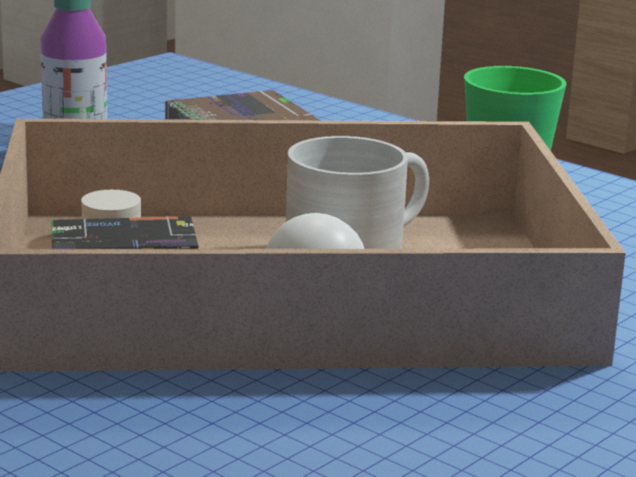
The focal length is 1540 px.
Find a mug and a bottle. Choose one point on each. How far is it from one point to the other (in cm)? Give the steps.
Mug: at (356, 193), depth: about 101.5 cm
Bottle: at (73, 63), depth: about 127.1 cm
Offset in the image plane: about 25.4 cm
Depth offset = 127.1 - 101.5 = 25.6 cm
Total distance = sqrt(offset in the image plane^2 + depth offset^2) = sqrt(25.4^2 + 25.6^2) = 36.1 cm
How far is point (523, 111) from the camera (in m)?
1.173
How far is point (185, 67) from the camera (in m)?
1.545
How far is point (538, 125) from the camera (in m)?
1.183
